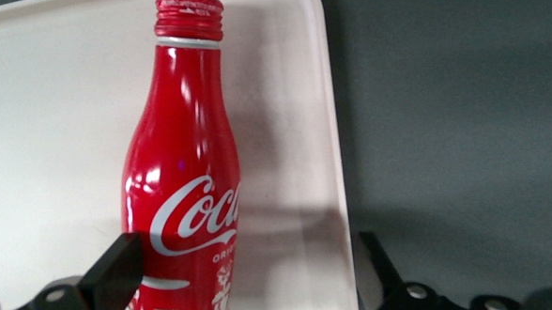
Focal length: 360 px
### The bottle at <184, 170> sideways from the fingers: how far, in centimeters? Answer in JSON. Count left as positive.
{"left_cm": 2.2}

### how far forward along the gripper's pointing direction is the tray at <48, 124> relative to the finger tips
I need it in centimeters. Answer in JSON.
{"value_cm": 5.1}

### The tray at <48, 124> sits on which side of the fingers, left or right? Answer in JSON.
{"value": "left"}

